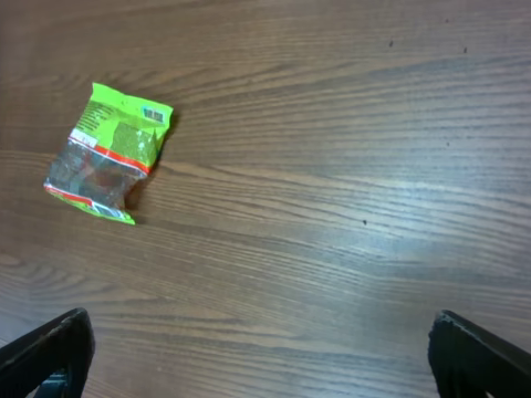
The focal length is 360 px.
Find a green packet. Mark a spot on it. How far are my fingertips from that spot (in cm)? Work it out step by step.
Where the fingertips would meet: at (258, 329), depth ≈ 9.5 cm
Green packet: at (105, 159), depth ≈ 44.2 cm
Forward = object depth - fingertip depth = 44.2 - 9.5 = 34.7 cm
Right of the fingertips ≈ -18.9 cm
Down from the fingertips ≈ -8.1 cm
Straight-line distance = √(forward² + right² + down²) = √(34.7² + (-18.9)² + (-8.1)²) = 40.3 cm
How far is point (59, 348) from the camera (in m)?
0.080
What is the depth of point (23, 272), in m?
0.525
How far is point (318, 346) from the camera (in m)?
0.354
